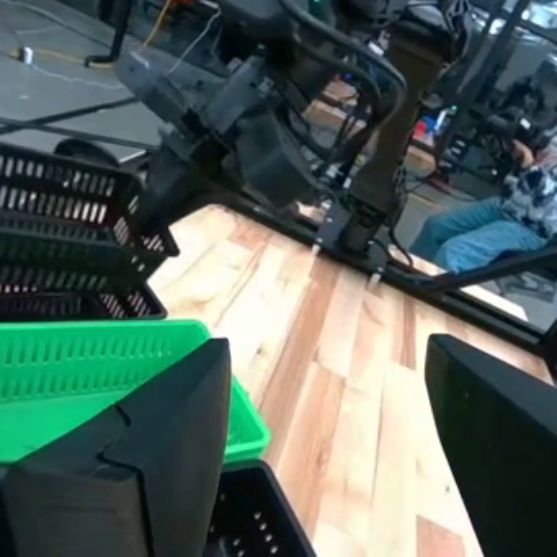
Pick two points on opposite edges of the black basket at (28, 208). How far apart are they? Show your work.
Actual size ~ 10.4 cm
Opposite edges: (39, 285), (53, 155)
Apparent size = sqrt((53 - 39)**2 + (285 - 155)**2) = 131 px
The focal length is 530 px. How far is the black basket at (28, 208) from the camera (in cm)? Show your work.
Depth = focal length * actual size / apparent size = 530 * 10.4 / 131 = 42.1 cm
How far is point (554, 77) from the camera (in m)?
3.41
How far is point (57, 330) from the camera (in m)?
0.32
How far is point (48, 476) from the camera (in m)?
0.04
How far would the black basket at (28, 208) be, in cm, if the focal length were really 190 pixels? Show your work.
Depth = focal length * actual size / apparent size = 190 * 10.4 / 131 = 15.1 cm
